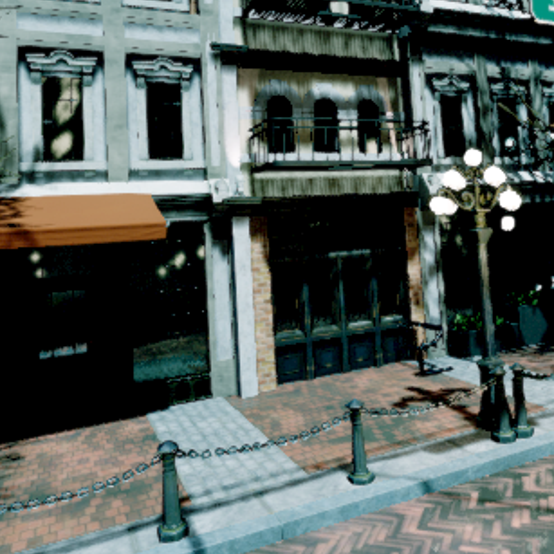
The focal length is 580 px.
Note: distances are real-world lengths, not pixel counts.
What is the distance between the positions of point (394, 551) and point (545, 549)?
1.32m

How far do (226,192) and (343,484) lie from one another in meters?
5.25

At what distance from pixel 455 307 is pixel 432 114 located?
4.18 metres

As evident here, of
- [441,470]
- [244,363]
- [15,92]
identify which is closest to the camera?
[441,470]

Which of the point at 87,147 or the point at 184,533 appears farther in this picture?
the point at 87,147

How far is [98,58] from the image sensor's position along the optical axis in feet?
31.9

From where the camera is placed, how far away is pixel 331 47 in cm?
1116

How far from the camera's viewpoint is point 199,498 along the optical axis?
6740mm

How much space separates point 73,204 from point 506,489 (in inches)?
273

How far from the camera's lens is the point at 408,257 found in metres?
11.6

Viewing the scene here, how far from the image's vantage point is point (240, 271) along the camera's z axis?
10312 mm

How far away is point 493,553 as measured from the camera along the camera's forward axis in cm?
532

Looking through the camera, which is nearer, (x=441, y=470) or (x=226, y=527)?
(x=226, y=527)

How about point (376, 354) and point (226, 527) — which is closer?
point (226, 527)

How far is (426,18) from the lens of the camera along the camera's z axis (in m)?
10.9

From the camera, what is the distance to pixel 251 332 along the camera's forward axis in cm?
1044

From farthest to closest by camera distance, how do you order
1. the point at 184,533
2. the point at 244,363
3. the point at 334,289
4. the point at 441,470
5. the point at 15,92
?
the point at 334,289, the point at 244,363, the point at 15,92, the point at 441,470, the point at 184,533

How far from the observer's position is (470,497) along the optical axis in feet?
20.8

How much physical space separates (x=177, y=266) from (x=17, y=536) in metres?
4.73

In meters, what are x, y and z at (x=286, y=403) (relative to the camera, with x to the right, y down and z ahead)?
(0.21, 1.95, 9.93)

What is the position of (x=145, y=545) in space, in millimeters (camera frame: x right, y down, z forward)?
(-1139, 2351, 5915)

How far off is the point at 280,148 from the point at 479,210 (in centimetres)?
481

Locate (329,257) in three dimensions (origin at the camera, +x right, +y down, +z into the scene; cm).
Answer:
(105, -45, 1117)
